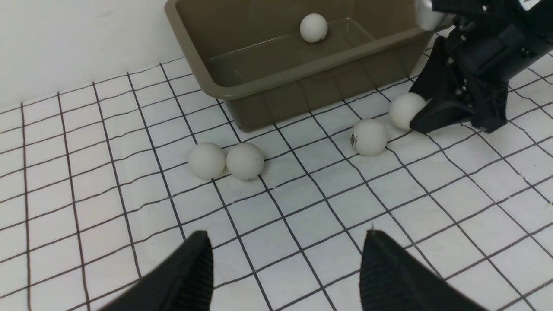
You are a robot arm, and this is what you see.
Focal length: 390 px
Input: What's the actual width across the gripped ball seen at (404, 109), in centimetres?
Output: 3.0 cm
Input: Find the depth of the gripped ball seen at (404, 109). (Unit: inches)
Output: 16.8 in
